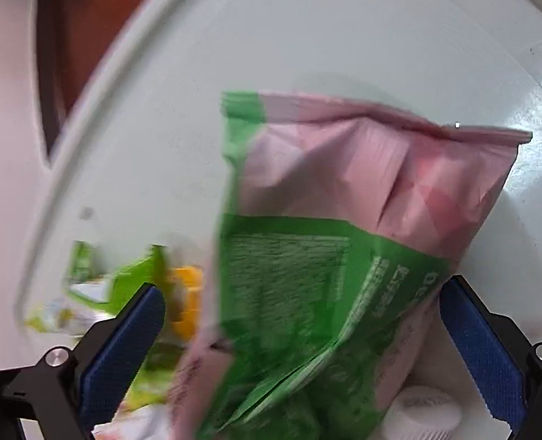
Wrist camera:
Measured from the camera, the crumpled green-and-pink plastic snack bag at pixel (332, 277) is 8.6 cm away.
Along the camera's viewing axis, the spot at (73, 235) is 24.9 cm out.
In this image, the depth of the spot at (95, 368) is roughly 6.9 cm.
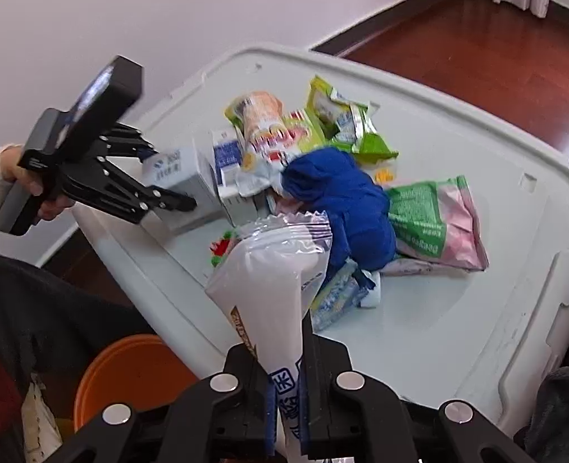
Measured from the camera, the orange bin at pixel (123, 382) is 46.8 cm away.
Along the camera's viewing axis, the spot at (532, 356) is 23.4 cm out.
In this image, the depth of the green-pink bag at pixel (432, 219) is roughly 27.0 cm.
